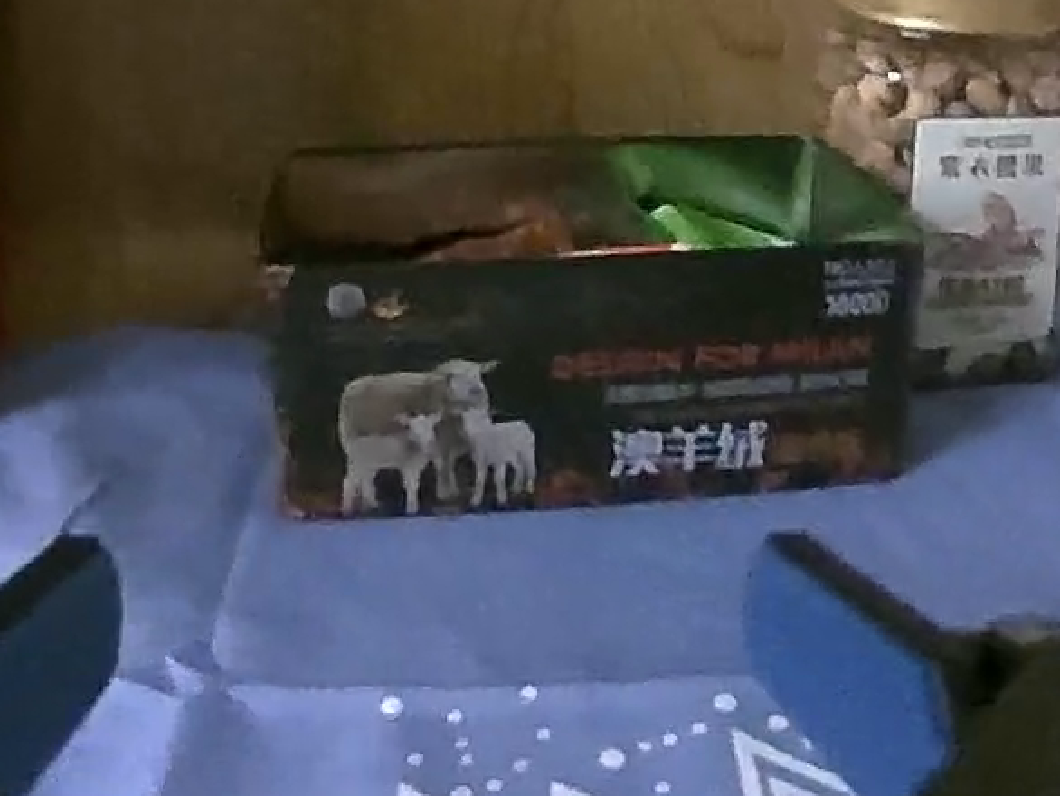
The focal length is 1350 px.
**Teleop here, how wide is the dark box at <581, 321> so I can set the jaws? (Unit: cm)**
19.3 cm.

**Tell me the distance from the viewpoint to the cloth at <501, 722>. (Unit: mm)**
313 mm.

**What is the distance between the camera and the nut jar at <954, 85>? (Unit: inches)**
17.8 in.

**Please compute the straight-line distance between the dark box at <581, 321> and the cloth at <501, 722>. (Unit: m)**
0.124 m.

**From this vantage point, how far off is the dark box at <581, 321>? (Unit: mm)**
389 mm.

